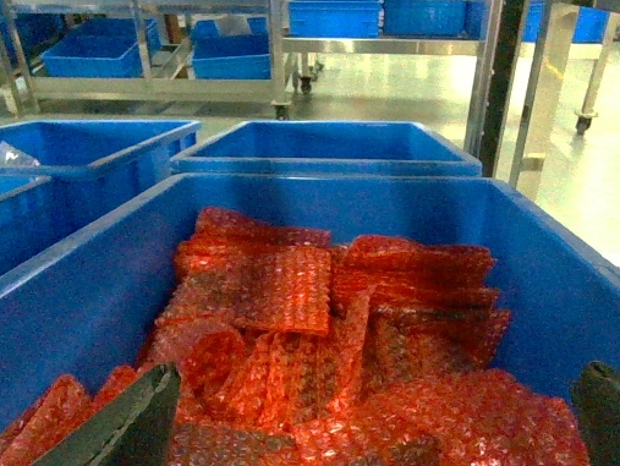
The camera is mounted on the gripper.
Query: How far away does pixel (336, 266) sit from the point where this was shot? A rough figure will do.
Result: Roughly 0.45 metres from the viewpoint.
Query: depth of pixel (164, 369)
A rough figure will do.
Result: Depth: 0.09 metres.
Query: What's the depth to pixel (341, 277)? A rough figure will do.
Result: That's 0.44 metres.
